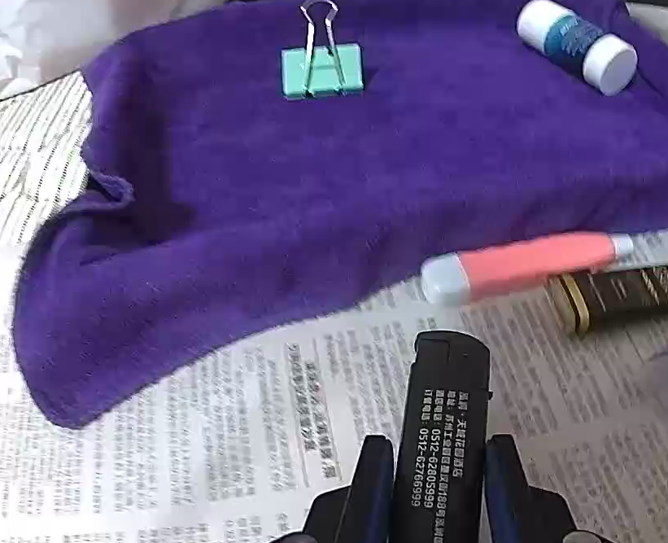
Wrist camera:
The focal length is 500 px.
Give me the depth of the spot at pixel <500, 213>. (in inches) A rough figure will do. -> 7 inches.
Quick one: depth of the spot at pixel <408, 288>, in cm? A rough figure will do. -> 18 centimetres.
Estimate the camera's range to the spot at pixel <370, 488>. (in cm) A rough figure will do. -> 9 centimetres.
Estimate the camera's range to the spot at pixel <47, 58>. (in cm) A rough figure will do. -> 30 centimetres.
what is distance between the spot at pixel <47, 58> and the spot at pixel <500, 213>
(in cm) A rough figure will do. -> 34 centimetres.
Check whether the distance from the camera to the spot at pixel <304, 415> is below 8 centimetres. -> No.
